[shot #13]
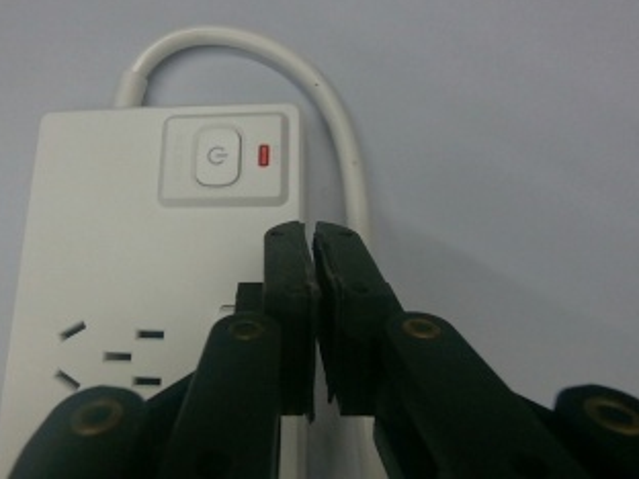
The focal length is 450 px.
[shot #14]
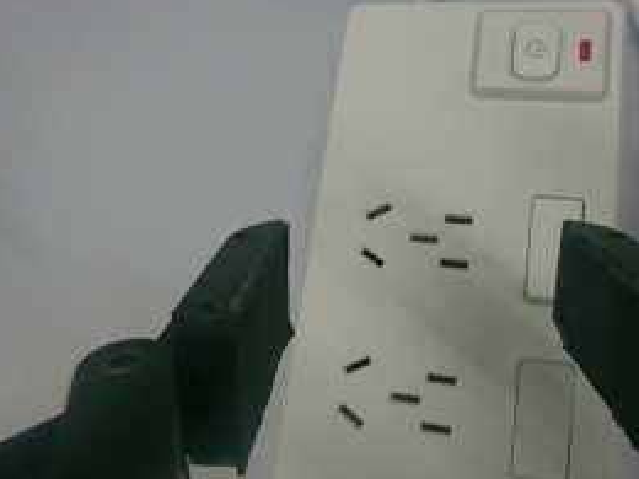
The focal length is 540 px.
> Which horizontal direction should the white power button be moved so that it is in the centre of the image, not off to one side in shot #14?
left
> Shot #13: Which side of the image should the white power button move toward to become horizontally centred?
right
